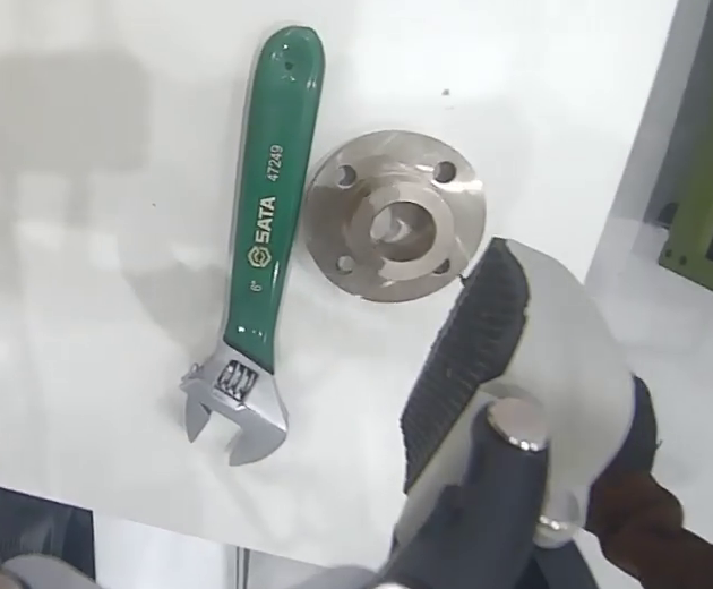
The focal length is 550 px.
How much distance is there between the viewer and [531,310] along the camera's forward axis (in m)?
0.098

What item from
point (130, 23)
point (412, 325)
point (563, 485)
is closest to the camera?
point (563, 485)

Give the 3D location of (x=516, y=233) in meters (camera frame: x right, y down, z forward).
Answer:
(0.050, -0.019, 0.194)

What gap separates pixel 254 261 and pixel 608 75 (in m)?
0.123

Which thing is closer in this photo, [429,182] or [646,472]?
[429,182]

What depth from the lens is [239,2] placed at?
0.528ft

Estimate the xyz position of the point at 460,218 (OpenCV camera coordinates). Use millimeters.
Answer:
(30, -23, 180)

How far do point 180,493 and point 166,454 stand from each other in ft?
0.063

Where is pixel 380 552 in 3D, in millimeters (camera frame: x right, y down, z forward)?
(8, 106, 238)

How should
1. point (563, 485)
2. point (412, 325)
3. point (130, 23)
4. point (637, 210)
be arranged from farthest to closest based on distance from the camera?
point (637, 210) → point (412, 325) → point (130, 23) → point (563, 485)

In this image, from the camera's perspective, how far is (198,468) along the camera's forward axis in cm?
21.8

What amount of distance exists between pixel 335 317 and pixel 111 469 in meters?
0.116

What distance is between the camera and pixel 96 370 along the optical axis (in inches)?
7.89

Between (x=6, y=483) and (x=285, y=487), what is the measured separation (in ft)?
0.412

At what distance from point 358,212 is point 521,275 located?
7.0 centimetres

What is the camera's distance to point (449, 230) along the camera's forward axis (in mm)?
166

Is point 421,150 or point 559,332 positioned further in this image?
point 421,150

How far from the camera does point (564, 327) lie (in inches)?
3.86

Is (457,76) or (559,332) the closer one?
(559,332)

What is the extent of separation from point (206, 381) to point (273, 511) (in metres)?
0.069

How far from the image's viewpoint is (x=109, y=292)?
19.0 centimetres

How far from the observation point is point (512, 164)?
0.186m

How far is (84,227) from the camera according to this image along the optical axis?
18.1 cm
